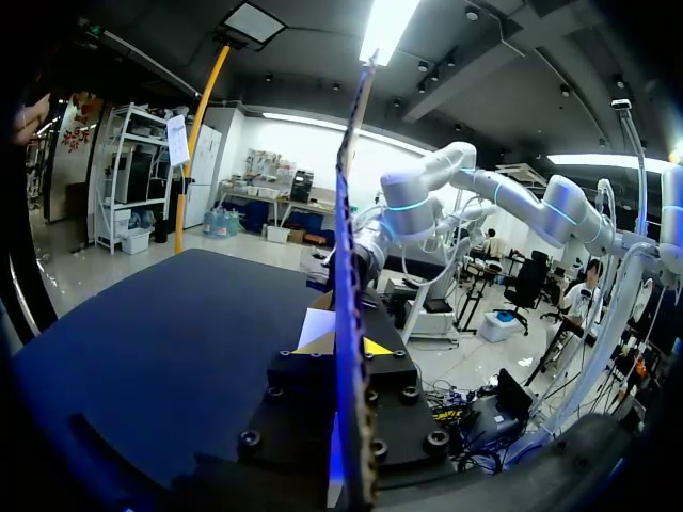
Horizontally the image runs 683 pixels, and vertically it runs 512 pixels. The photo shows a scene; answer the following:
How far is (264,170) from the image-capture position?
14.846 feet

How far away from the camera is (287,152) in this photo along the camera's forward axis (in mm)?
4509

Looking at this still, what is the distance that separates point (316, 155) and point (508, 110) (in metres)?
3.977

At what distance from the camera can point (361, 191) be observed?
4.750m

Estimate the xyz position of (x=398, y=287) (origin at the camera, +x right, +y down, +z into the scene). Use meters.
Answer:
(0.535, 0.362, 2.120)

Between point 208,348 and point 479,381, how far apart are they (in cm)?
183.6

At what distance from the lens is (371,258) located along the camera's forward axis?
44.6cm

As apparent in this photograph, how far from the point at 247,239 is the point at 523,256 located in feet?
21.715

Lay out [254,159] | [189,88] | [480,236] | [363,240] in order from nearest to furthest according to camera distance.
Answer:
[363,240]
[480,236]
[189,88]
[254,159]

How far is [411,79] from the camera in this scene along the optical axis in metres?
2.868

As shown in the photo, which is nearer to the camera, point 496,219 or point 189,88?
point 189,88

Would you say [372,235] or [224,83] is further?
[224,83]

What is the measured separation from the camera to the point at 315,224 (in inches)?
176.00

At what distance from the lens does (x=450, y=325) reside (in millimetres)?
1756

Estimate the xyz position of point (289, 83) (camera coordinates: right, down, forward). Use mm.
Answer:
(-1136, -3535, 3733)

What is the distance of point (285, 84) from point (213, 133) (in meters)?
1.822

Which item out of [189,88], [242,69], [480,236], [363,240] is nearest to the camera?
[363,240]

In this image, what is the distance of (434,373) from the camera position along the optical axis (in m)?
1.373

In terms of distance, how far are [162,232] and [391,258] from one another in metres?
3.121

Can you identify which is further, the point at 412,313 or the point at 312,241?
the point at 312,241

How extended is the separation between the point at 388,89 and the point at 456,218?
3.482m

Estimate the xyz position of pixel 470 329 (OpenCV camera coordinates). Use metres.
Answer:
(1.442, 0.900, 2.162)

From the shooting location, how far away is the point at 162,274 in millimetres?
448
